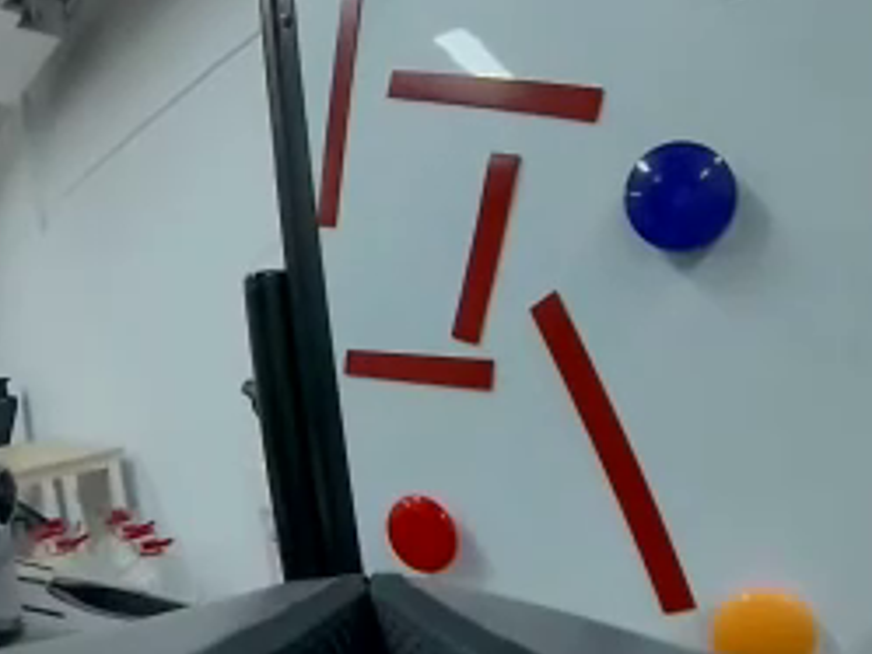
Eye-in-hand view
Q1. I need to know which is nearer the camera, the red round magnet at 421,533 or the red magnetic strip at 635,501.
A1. Looks like the red magnetic strip.

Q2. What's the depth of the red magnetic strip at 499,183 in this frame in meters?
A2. 0.167 m or so.

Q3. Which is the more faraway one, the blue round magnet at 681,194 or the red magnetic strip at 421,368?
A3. It would be the red magnetic strip.

